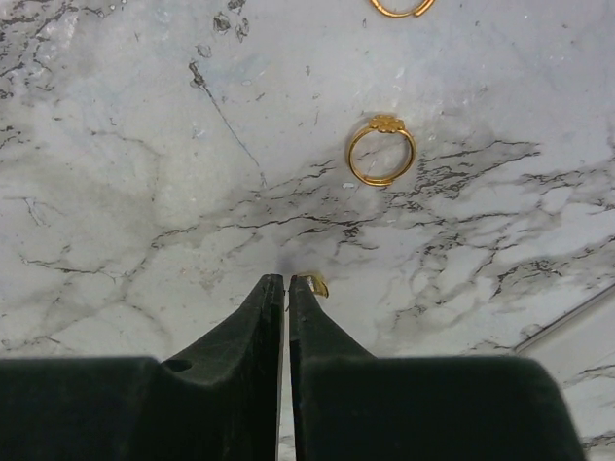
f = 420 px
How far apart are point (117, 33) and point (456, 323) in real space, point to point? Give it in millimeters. 159 millimeters.
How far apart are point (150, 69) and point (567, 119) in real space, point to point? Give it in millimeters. 130 millimeters.
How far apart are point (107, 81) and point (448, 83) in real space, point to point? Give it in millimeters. 103 millimeters.
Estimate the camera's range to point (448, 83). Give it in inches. 5.0 inches.
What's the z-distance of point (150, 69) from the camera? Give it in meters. 0.124 meters.
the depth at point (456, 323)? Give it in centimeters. 17.4 centimeters.
